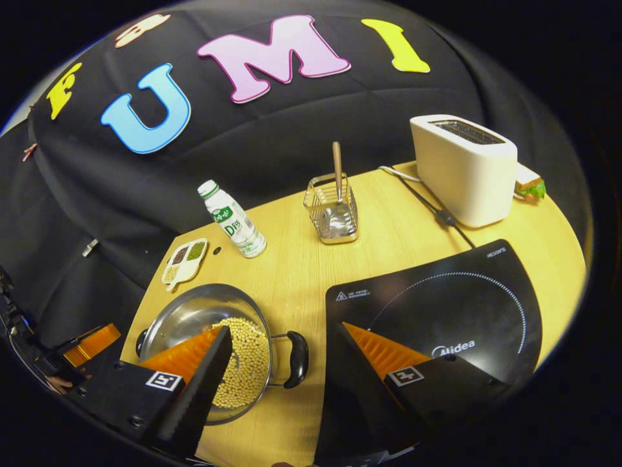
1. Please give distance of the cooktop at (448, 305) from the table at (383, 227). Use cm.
approx 22.4 cm
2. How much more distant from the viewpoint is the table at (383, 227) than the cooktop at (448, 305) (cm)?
Something like 19.9 cm.
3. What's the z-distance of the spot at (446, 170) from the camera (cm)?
29.2 cm.
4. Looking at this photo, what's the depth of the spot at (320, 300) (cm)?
About 31.7 cm.
